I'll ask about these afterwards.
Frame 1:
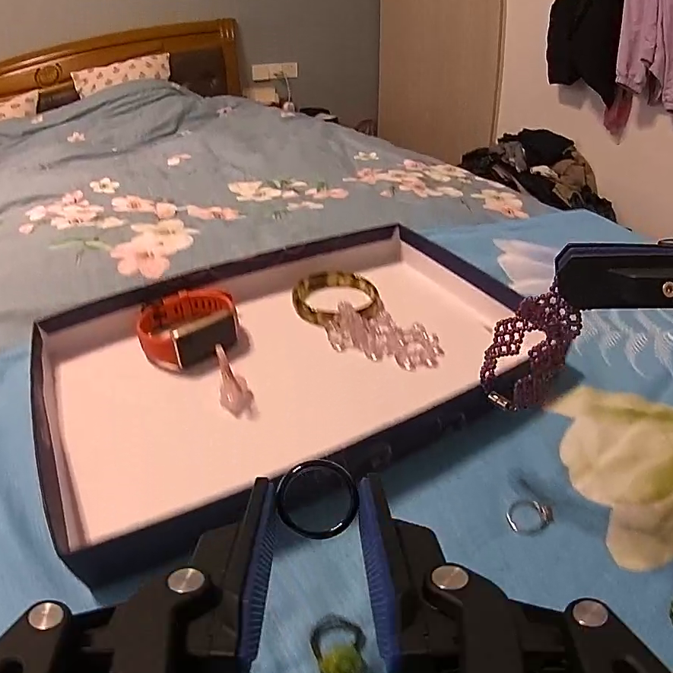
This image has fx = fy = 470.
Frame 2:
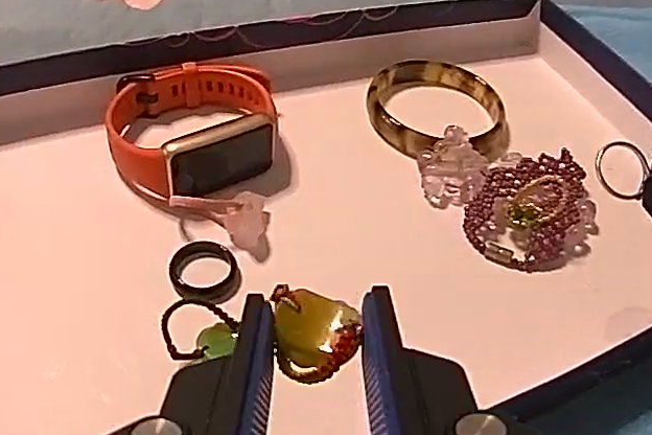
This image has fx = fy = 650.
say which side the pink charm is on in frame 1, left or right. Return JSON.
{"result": "left"}
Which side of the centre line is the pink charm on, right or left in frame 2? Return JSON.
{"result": "right"}
